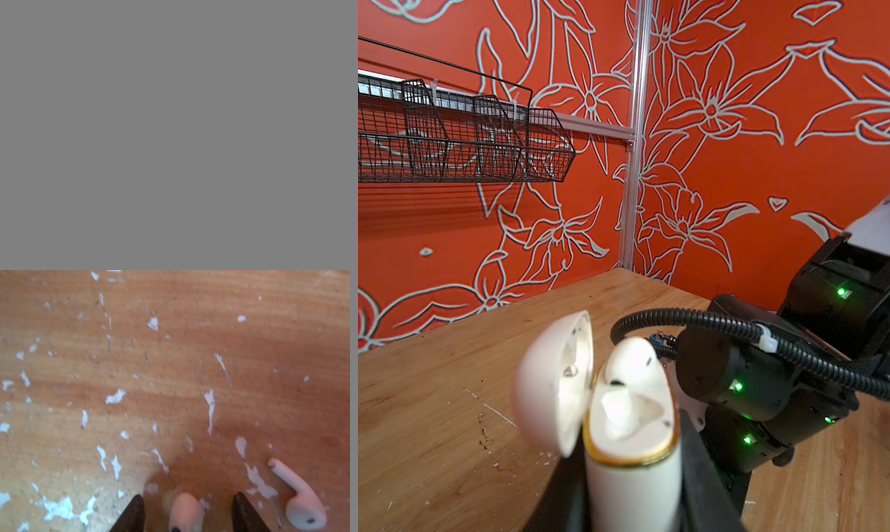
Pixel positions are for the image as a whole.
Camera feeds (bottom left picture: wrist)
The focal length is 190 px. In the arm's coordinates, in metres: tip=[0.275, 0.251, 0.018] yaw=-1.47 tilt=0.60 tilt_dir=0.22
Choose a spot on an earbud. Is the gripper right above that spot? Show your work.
Earbud: pixel (185, 515)
Where the gripper would land: (187, 501)
Error right in the picture ≈ -0.001 m
Error up in the picture ≈ -0.005 m
Picture right, in the arm's axes = (cos(yaw), sin(yaw)) = (cos(-1.47), sin(-1.47)) = (0.101, -0.995)
Picture up, in the arm's axes = (-sin(yaw), cos(yaw)) = (0.995, 0.101)
Move = error right × picture right + error up × picture up = -0.001 × (0.101, -0.995) + (-0.005) × (0.995, 0.101) = (-0.005, 0.000) m
Goal = tip + move = (0.275, 0.251) + (-0.005, 0.000) = (0.270, 0.251) m
Length of the move = √((-0.005)² + 0.000²) = 0.005 m
Lined up (within 0.02 m)? 0.005 < 0.02, so yes
